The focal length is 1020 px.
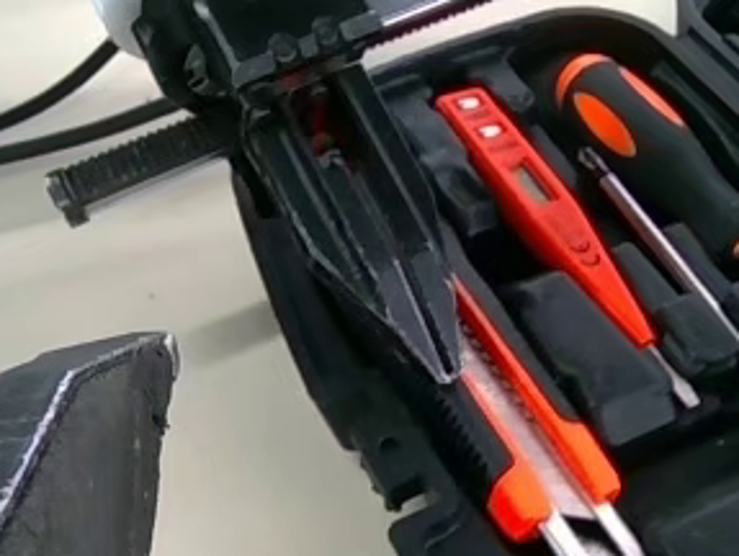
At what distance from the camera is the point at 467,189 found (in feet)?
0.92

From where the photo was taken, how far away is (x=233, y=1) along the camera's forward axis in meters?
0.21

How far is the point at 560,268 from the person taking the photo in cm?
25.9

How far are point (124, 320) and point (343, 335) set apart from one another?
77 mm

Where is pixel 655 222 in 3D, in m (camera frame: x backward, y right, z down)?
(-0.277, 0.079, -0.015)

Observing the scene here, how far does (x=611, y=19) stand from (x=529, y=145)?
0.198ft

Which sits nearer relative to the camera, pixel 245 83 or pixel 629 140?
pixel 245 83

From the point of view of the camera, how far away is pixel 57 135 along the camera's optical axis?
0.34m

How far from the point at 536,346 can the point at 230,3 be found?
0.339 feet

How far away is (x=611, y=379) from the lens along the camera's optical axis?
0.757 feet

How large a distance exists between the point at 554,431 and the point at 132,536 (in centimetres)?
14.8

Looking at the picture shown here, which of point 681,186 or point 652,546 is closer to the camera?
point 652,546

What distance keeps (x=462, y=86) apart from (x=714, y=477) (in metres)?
0.15

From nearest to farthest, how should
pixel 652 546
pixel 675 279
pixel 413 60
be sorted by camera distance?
1. pixel 652 546
2. pixel 675 279
3. pixel 413 60

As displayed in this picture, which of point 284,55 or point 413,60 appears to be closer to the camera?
point 284,55

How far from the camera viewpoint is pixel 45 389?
0.08 m

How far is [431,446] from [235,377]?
0.237ft

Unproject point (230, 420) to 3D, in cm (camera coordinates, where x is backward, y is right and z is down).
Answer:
(-26.3, -3.5, 3.7)

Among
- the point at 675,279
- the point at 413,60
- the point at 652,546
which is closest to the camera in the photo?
the point at 652,546

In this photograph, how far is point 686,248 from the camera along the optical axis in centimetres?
26.2

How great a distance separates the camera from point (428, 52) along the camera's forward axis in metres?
0.31

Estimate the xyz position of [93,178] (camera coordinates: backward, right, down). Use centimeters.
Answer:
(-24.5, -6.4, -2.3)

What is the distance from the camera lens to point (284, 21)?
214mm
